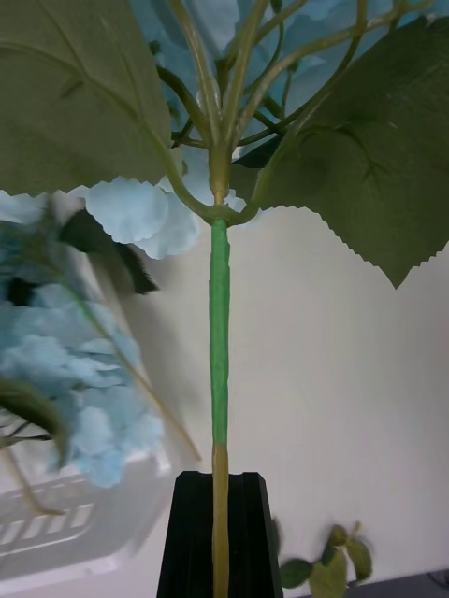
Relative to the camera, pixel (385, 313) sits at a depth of 0.357 m.
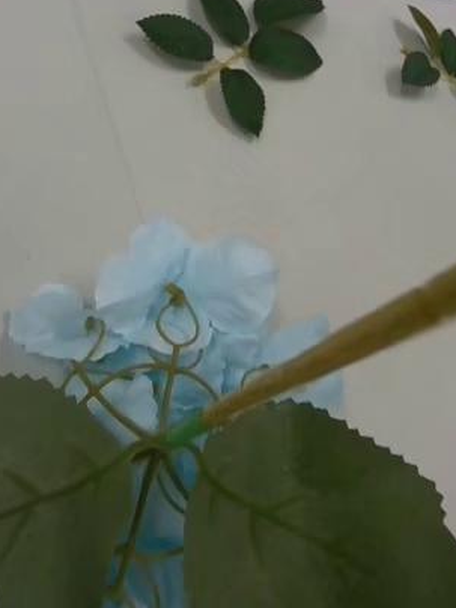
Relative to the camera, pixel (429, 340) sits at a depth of 0.316 m.
